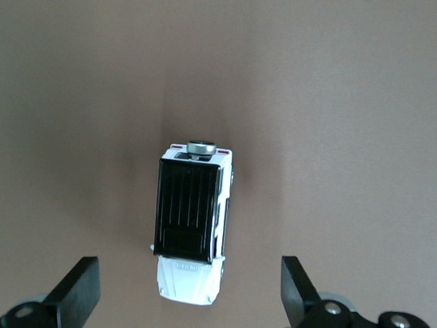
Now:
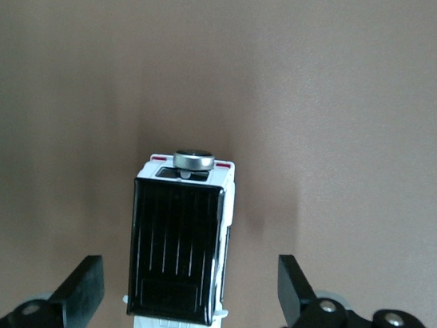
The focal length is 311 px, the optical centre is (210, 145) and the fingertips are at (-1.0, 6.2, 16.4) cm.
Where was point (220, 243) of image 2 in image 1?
[218, 205]
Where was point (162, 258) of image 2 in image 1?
[178, 214]
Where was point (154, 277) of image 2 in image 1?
[172, 227]
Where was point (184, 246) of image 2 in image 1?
[193, 206]
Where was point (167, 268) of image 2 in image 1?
[181, 221]
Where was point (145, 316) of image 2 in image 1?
[166, 257]
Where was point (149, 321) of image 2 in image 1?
[169, 262]
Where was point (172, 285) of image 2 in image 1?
[185, 233]
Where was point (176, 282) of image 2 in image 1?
[188, 231]
